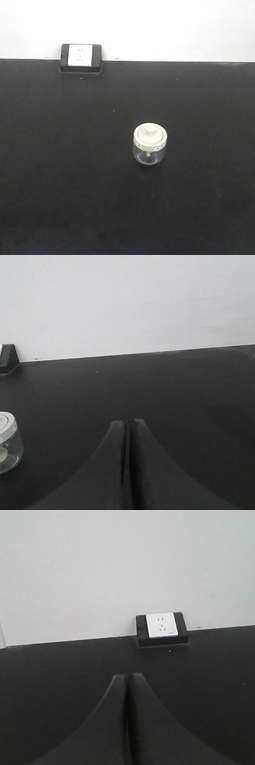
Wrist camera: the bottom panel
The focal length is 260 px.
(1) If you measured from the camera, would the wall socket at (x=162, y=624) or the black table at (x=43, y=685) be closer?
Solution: The black table.
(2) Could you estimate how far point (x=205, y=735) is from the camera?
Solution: 0.445 metres.
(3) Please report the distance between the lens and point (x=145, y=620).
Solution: 0.800 metres.
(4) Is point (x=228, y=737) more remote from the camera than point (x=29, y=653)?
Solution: No.
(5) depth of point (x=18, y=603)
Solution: 0.784 metres.
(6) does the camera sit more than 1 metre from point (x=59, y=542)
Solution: No.
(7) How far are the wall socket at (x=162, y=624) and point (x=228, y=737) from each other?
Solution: 0.407 metres.
